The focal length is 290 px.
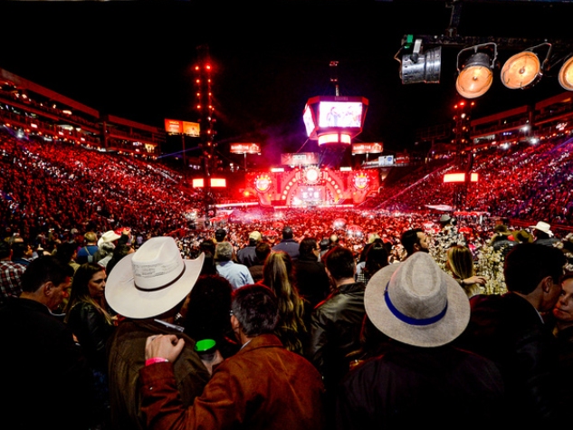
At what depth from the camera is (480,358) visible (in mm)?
1460

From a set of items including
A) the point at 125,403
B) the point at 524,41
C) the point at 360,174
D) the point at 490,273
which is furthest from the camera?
the point at 360,174

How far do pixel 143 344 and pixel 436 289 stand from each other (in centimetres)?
160

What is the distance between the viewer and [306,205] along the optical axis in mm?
35976

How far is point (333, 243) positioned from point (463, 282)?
4565 millimetres

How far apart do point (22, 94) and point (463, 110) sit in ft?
156

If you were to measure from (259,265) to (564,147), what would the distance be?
127ft

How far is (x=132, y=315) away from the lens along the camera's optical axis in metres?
1.80

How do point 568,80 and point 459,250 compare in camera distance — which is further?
point 568,80

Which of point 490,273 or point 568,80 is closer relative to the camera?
point 568,80

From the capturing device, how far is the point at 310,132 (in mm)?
24591

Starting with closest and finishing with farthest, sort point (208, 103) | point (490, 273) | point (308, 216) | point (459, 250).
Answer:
point (459, 250), point (490, 273), point (308, 216), point (208, 103)

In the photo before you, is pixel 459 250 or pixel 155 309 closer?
pixel 155 309

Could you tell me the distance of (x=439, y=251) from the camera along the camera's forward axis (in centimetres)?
632

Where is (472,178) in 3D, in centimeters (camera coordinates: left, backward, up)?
(-1382, -2150, 271)

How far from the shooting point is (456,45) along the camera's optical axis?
13.2ft

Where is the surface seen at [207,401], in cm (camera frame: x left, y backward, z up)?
(36, -132, -84)

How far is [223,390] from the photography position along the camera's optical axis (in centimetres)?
133

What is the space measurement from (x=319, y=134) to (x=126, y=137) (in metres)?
34.4

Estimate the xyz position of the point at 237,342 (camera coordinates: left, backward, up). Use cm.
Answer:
(39, -233, -102)

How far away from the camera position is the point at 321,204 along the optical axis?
3640 cm

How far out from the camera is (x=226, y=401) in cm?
129

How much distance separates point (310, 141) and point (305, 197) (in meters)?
13.1
